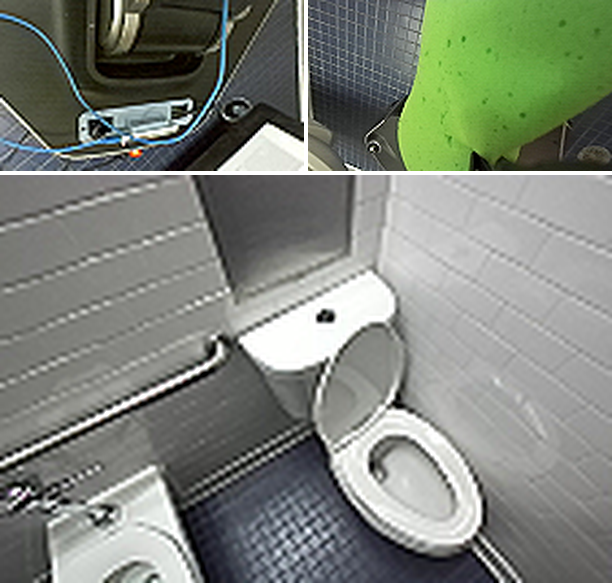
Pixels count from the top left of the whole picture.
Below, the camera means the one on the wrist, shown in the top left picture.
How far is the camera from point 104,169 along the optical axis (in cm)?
85.7

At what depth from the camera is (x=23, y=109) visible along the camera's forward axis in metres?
0.32

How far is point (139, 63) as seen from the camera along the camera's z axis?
0.43 metres

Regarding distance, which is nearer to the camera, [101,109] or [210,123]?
[101,109]

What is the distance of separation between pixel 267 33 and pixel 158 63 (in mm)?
795

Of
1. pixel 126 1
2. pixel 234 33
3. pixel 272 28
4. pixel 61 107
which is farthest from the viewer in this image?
pixel 272 28

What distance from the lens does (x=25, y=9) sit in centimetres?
30.0

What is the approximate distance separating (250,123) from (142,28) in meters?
0.75

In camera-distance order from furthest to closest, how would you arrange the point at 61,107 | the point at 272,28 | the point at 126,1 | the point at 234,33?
the point at 272,28
the point at 234,33
the point at 61,107
the point at 126,1

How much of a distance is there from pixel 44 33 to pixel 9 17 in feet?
0.13

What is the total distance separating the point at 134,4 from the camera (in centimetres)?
25.9

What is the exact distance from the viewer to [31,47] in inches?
12.13

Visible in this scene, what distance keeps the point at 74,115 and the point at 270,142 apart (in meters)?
0.70

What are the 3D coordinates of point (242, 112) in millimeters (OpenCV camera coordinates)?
(384, 115, 1002)

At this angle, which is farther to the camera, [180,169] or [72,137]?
[180,169]

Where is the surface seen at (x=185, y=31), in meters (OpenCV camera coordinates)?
(0.043, -0.068, 0.312)

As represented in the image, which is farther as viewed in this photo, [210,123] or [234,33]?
[210,123]

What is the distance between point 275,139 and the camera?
79.6 cm

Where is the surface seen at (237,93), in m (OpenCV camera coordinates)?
(0.389, 0.037, 1.088)

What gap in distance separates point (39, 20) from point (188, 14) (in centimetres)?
18.1

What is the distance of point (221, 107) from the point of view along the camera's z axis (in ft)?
3.43

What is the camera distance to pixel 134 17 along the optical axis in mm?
268

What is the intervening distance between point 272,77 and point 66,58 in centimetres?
112.0
